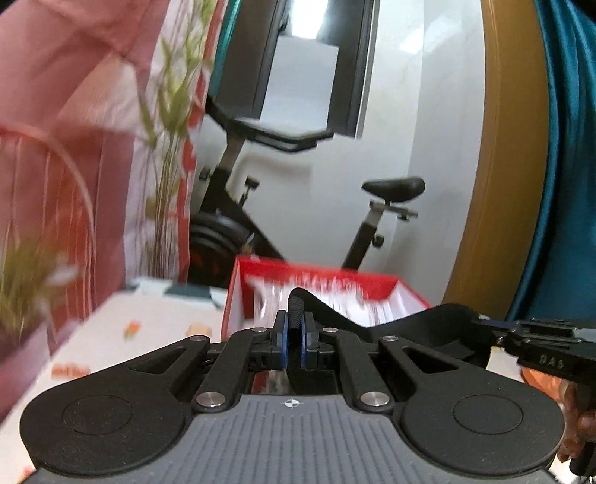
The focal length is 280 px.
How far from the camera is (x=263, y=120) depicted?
4.117 feet

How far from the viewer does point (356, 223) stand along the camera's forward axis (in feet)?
4.20

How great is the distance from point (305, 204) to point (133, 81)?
95.5 cm

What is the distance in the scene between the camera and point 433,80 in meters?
0.98

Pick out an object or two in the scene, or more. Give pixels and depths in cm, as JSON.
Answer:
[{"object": "table", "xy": [157, 320], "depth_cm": 43.4}]

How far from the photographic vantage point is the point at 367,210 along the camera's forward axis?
49.73 inches

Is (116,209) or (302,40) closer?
(116,209)

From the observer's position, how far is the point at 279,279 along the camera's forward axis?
0.46 m

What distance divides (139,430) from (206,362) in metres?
0.04

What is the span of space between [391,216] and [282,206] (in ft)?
1.75

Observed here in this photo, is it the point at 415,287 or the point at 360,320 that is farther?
the point at 415,287

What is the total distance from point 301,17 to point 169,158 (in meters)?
1.20

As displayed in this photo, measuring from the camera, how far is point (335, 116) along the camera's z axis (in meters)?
1.27

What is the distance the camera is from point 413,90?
3.618 feet

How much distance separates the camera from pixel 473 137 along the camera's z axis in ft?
2.40

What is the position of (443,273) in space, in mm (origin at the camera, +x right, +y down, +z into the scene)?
(518, 81, 855)

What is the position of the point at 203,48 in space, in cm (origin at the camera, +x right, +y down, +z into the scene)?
(-24.9, -56.3, 59.4)

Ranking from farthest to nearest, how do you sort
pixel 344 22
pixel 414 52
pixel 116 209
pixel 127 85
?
pixel 344 22, pixel 414 52, pixel 116 209, pixel 127 85
